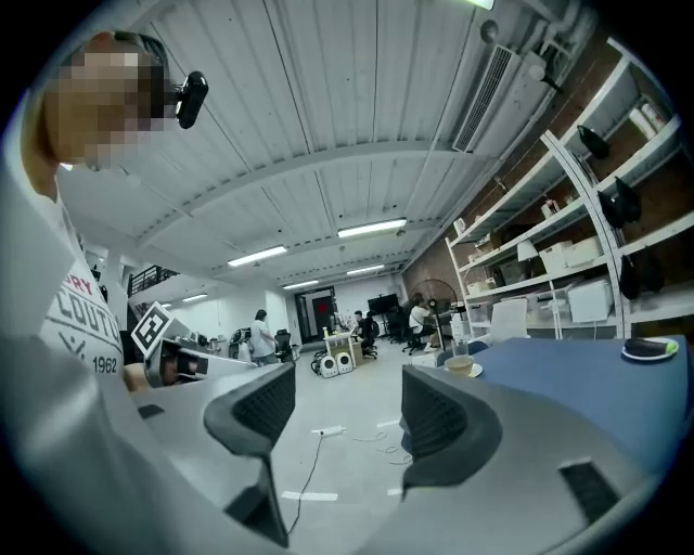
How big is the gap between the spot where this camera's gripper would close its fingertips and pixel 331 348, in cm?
350.4

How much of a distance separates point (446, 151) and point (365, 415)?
3133mm

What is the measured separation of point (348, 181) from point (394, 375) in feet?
9.983

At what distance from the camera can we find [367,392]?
2.008 metres

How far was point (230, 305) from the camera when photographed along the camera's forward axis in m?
4.216

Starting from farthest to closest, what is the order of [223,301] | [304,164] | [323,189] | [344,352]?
[223,301], [344,352], [323,189], [304,164]

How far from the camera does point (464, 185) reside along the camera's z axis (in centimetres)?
235.7

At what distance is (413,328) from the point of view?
331.0 cm

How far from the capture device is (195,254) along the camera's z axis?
8.695 ft

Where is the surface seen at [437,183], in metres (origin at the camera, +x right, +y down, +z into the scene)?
(1.511, -1.656, 2.287)

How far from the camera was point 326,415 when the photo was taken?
158.1 centimetres

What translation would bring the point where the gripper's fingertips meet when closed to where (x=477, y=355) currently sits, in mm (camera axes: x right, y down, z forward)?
(608, 281, 492)

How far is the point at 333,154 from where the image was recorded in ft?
4.913

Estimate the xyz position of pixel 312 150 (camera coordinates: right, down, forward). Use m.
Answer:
(-0.373, -1.444, 1.475)

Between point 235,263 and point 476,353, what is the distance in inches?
135.50

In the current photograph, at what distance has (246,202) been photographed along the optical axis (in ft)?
6.361

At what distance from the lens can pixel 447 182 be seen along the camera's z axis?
226.7 cm

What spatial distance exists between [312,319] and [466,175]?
5.119 m

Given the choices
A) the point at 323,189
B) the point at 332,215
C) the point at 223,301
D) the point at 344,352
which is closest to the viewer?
the point at 323,189

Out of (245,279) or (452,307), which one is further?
(245,279)

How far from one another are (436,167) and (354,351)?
3.700 metres

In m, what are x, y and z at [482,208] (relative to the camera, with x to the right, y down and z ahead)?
(2.167, -1.190, 2.056)

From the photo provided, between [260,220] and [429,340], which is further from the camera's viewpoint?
[429,340]

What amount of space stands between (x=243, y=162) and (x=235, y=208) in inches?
32.12

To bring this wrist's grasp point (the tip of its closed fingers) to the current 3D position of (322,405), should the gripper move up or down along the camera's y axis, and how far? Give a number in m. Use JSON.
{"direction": "down", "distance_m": 1.559}

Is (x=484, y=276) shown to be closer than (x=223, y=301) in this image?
Yes

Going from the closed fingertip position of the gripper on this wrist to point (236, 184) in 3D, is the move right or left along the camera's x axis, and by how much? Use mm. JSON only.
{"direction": "left", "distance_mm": 1261}
